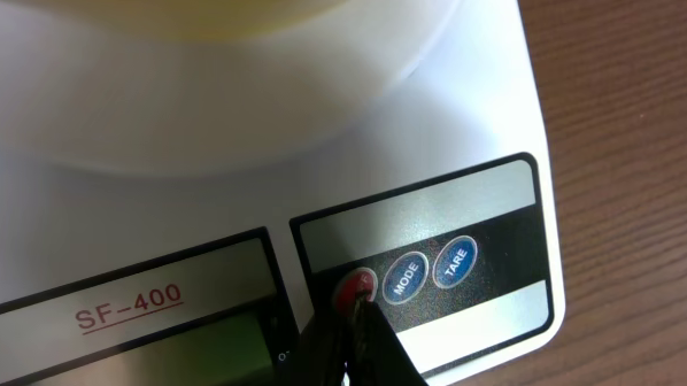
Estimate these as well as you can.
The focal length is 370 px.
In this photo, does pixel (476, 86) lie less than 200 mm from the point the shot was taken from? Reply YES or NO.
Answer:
YES
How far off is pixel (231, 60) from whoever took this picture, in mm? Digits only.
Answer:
76
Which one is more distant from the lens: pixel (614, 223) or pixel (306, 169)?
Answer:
pixel (614, 223)
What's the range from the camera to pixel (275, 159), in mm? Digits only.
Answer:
86
